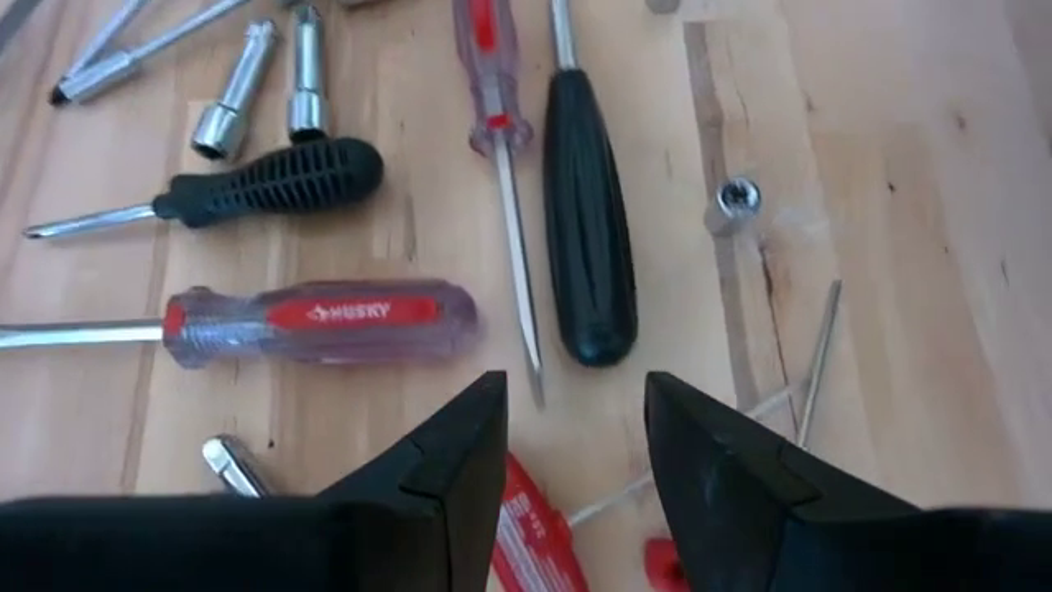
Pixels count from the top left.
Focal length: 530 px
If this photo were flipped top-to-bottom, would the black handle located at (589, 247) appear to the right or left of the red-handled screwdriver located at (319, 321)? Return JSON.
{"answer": "right"}
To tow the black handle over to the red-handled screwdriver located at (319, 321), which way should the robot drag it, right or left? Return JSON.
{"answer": "left"}
